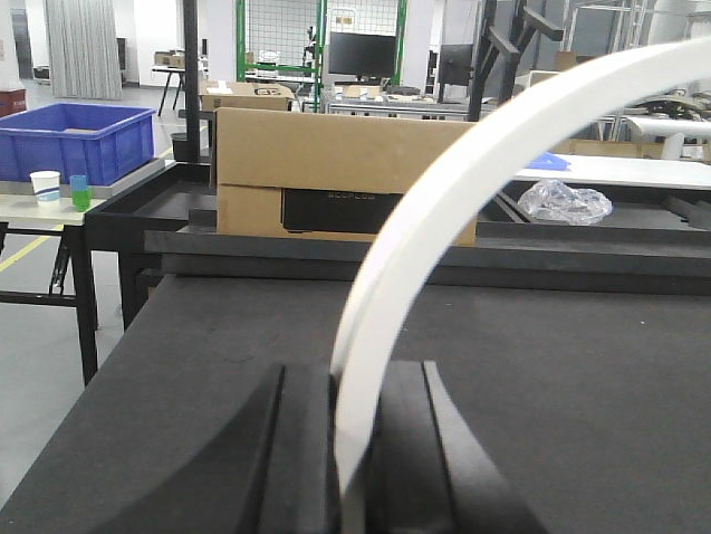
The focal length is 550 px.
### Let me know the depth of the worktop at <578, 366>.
Roughly 0.800 m.

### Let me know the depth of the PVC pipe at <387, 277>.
Roughly 0.091 m.

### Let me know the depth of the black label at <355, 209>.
Roughly 0.980 m.

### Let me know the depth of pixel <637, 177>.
Roughly 2.248 m.

